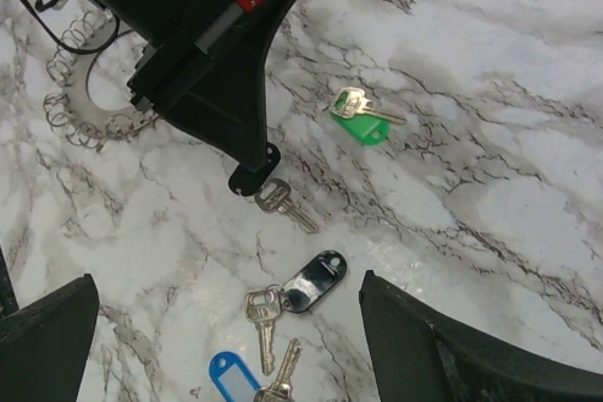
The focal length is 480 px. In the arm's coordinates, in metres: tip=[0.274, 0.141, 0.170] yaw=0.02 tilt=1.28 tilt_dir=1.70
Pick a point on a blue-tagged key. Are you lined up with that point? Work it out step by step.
Blue-tagged key: pixel (232, 376)
Going straight down, the gripper lands at: (328, 352)
Error right in the image ≈ -0.061 m
Error up in the image ≈ -0.013 m
Image right, in the arm's axes = (cos(yaw), sin(yaw)) = (cos(0.02), sin(0.02)) = (1.000, 0.020)
Image up, in the arm's axes = (-sin(yaw), cos(yaw)) = (-0.020, 1.000)
Move = error right · image right + error up · image up = -0.061 · (1.000, 0.020) + (-0.013) · (-0.020, 1.000) = (-0.061, -0.014) m
New position = tip + move = (0.274, 0.141) + (-0.061, -0.014) = (0.213, 0.127) m
Distance to move = √((-0.061)² + (-0.014)²) = 0.063 m
Lined up (within 0.02 m)? 0.063 ≥ 0.02, so no
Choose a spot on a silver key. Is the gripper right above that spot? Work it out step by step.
Silver key: pixel (272, 198)
Going straight down, the gripper lands at: (328, 352)
Error right in the image ≈ -0.031 m
Error up in the image ≈ 0.105 m
Image right, in the arm's axes = (cos(yaw), sin(yaw)) = (cos(0.02), sin(0.02)) = (1.000, 0.020)
Image up, in the arm's axes = (-sin(yaw), cos(yaw)) = (-0.020, 1.000)
Move = error right · image right + error up · image up = -0.031 · (1.000, 0.020) + 0.105 · (-0.020, 1.000) = (-0.033, 0.104) m
New position = tip + move = (0.274, 0.141) + (-0.033, 0.104) = (0.241, 0.245) m
Distance to move = √((-0.033)² + 0.104²) = 0.109 m
Lined up (within 0.02 m)? 0.109 ≥ 0.02, so no
